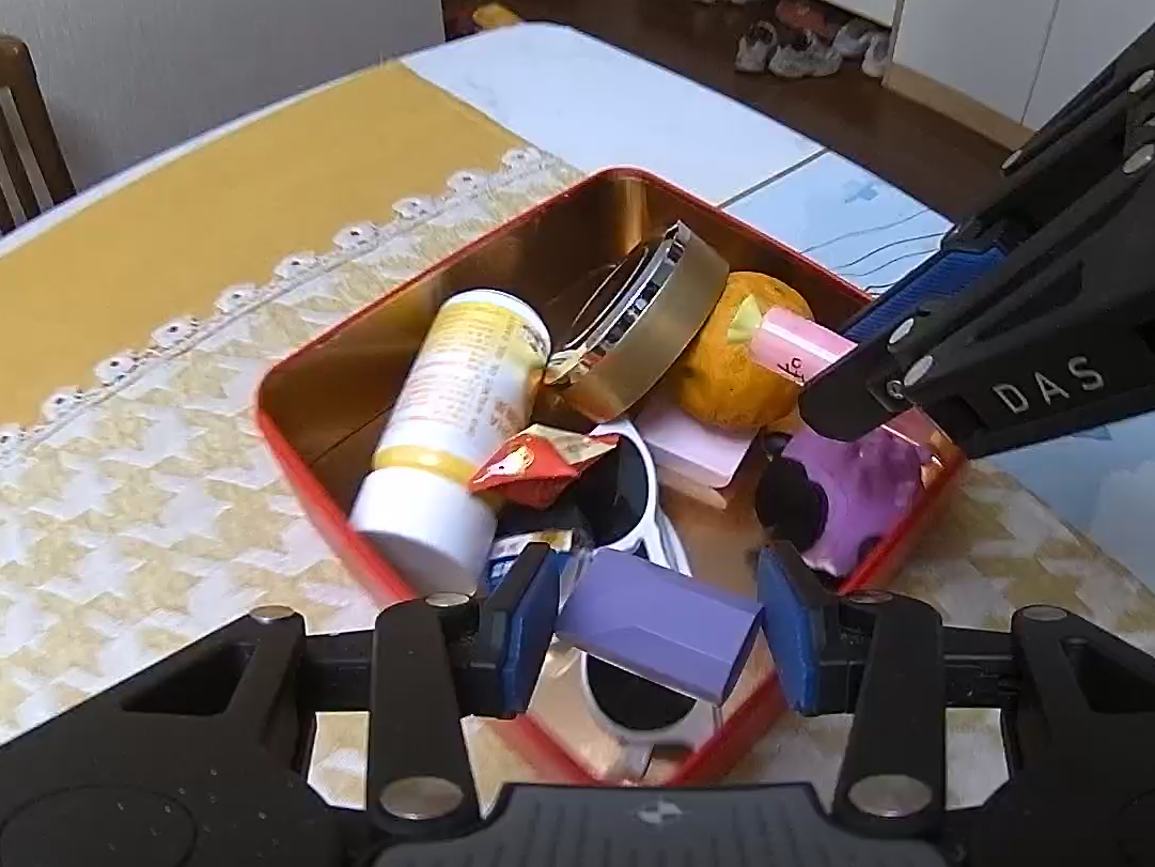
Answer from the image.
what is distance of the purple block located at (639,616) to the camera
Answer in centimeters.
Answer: 13.6 centimeters
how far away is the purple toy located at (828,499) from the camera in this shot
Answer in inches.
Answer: 9.1 inches
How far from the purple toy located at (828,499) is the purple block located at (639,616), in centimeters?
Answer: 11.0 centimeters
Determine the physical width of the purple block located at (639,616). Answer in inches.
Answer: 0.8 inches
